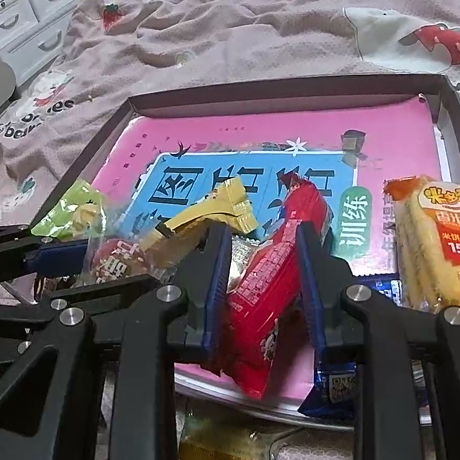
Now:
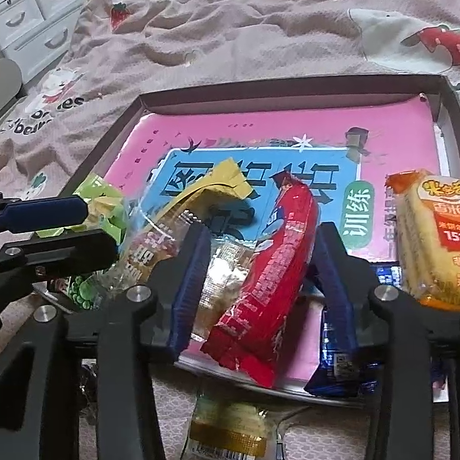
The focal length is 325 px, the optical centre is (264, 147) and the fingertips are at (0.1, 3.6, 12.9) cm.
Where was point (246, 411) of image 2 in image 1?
[237, 433]
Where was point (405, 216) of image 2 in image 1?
[405, 225]
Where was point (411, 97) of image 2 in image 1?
[409, 97]
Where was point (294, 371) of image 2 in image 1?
[288, 389]
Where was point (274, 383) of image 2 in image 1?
[266, 401]
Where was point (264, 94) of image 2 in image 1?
[256, 96]
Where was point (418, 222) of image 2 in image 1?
[419, 232]
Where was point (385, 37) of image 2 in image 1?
[382, 36]
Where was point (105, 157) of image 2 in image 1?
[92, 162]
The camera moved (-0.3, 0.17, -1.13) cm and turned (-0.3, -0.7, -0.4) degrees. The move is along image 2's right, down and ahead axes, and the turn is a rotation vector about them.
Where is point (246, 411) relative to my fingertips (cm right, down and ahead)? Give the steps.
Same point in image 1: (237, 433)
Lens distortion: too large to triangulate
Estimated depth: about 10.6 cm
Right of the camera: about -0.8 cm
Down from the camera: about 11.4 cm
Offset = (right, down, depth) - fingertips = (-0.8, 11.4, 10.6) - (0.1, 3.6, 12.9) = (-0.9, 7.8, -2.3) cm
If I closed now, would that point be between the fingertips? no
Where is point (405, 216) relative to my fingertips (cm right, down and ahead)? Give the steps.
Same point in image 1: (405, 225)
Lens distortion: too large to triangulate
Estimated depth: about 14.7 cm
Right of the camera: about 6.9 cm
Down from the camera: about 3.4 cm
Offset = (right, down, depth) - fingertips = (6.9, 3.4, 14.7) - (0.1, 3.6, 12.9) = (6.8, -0.2, 1.8) cm
If I closed now, would that point be between the fingertips? no
